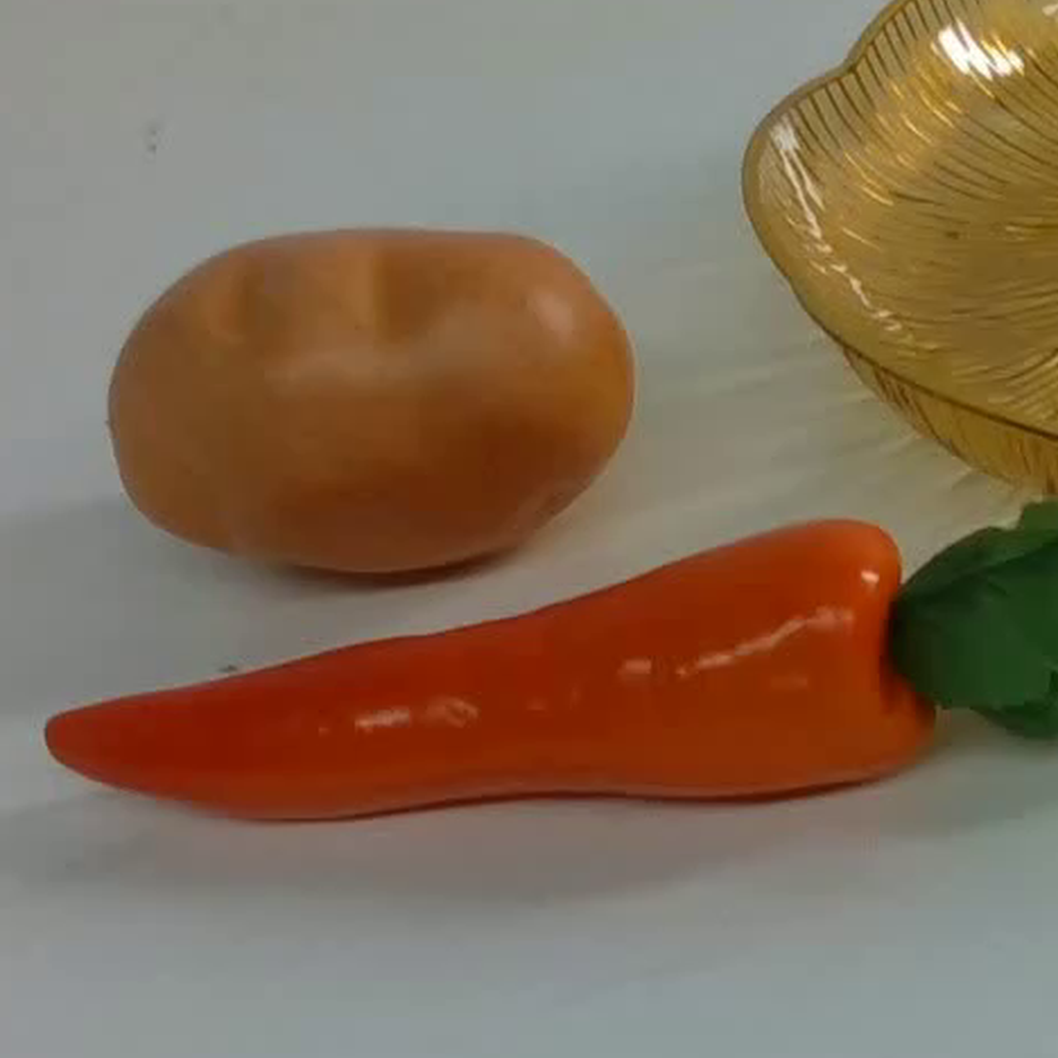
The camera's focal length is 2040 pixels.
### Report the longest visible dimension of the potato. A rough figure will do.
It comes to about 91mm.

